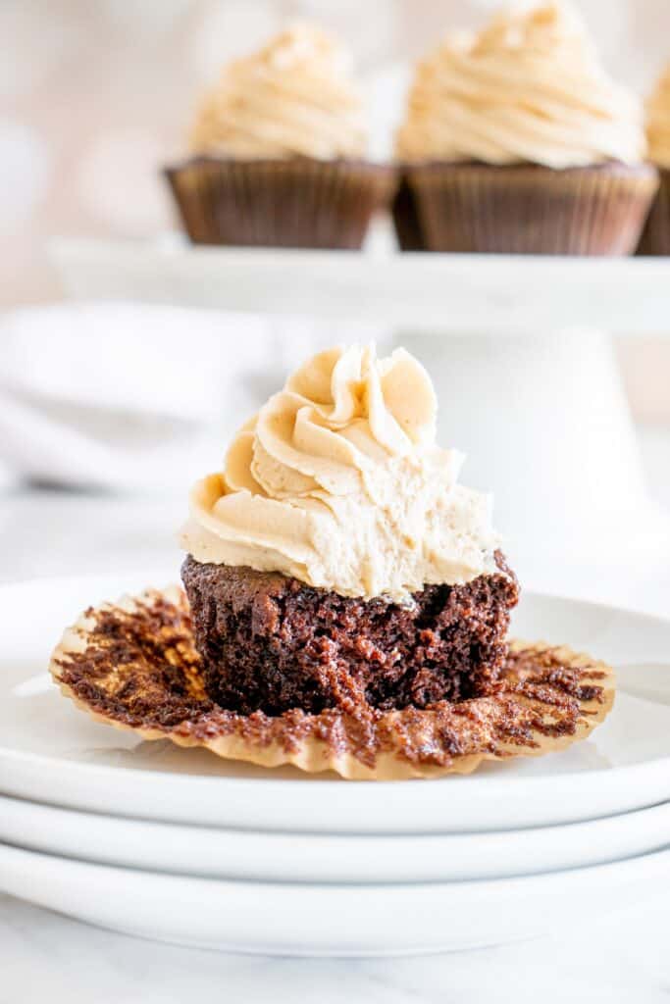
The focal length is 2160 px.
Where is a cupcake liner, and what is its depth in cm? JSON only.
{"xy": [372, 743], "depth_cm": 35.7}
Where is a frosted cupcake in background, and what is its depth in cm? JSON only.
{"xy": [283, 152], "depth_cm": 67.7}
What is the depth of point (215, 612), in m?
0.398
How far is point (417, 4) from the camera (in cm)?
93.4
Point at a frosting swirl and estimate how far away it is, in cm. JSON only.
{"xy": [346, 485], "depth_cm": 39.6}
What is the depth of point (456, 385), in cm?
61.0
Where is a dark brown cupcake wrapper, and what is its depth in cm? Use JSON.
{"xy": [530, 207], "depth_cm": 63.5}
